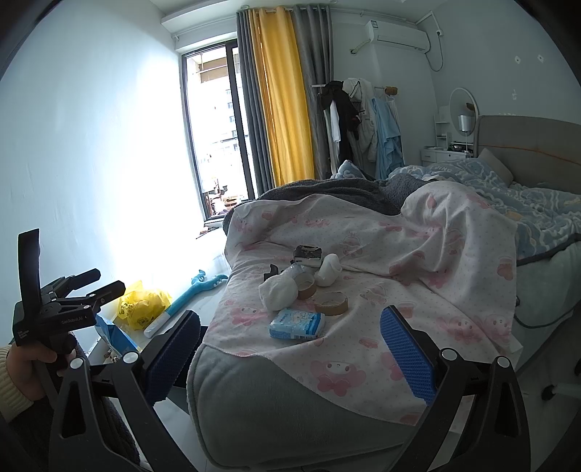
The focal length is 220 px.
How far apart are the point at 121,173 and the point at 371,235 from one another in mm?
1507

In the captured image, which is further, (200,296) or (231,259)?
(200,296)

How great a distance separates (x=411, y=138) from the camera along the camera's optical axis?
2.10 meters

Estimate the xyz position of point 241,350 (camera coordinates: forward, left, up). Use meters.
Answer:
(0.300, 0.071, -0.157)

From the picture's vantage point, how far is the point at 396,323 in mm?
92

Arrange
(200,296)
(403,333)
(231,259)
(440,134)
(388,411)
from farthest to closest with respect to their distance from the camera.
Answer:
(440,134) → (200,296) → (231,259) → (388,411) → (403,333)

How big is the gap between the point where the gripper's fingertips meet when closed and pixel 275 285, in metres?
0.23

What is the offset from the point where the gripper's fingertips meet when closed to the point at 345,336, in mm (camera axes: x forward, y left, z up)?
(156, -76, -91)

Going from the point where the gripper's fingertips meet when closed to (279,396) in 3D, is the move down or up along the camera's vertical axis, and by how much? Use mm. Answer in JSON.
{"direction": "down", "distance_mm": 153}

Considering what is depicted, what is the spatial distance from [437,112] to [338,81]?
1.36 meters

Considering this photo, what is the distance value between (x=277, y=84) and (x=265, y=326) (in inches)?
88.53

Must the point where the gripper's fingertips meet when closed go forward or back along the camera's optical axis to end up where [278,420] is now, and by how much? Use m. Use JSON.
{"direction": "forward", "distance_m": 0.081}

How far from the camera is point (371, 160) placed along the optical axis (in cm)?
214.7

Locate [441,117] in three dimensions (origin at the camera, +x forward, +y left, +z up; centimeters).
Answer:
(188.0, -180.6, 152.5)

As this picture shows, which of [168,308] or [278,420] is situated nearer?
[278,420]

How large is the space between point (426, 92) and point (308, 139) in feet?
5.59

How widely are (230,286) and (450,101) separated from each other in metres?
2.86

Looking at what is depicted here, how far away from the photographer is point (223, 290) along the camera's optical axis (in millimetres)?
1281

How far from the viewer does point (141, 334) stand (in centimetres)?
93.1

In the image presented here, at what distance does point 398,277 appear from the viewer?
1.352 feet

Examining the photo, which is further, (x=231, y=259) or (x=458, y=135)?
(x=458, y=135)

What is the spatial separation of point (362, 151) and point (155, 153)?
2016 millimetres

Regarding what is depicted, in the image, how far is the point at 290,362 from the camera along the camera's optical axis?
0.25 meters

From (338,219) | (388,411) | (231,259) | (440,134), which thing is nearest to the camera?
(388,411)

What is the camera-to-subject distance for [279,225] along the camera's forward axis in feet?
2.07

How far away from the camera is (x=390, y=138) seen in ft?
6.02

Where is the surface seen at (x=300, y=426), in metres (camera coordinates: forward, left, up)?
(0.202, -0.013, -0.217)
